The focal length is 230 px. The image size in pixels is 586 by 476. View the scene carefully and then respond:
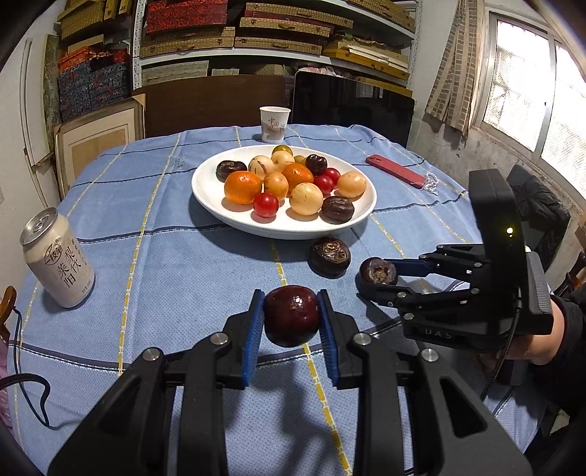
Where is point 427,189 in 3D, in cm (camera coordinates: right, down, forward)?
(31.1, -11.8, 43.0)

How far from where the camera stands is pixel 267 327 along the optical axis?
110 millimetres

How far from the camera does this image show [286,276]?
220mm

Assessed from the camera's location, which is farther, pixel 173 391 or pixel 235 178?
pixel 235 178

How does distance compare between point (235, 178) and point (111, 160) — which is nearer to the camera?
point (235, 178)

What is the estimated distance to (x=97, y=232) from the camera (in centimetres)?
22.5

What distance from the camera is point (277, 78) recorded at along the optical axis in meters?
1.072

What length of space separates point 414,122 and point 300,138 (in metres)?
1.548

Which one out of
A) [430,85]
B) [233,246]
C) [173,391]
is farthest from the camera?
[430,85]

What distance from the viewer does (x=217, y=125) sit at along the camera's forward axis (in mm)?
1124

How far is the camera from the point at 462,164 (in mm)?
1184

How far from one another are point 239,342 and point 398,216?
12.62 inches

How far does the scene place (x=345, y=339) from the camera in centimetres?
8.2

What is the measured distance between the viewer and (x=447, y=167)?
4.319 feet

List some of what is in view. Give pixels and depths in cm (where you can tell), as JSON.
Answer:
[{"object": "drink can", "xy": [59, 256]}, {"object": "dark red round fruit", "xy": [291, 320], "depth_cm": 10.4}, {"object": "red phone", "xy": [396, 170], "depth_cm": 45.8}, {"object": "paper cup", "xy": [274, 125], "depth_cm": 46.9}]

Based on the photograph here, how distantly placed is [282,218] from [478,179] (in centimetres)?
21.4

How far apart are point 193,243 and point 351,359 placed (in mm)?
214

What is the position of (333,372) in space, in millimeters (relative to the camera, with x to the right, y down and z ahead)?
(16, 46, 69)
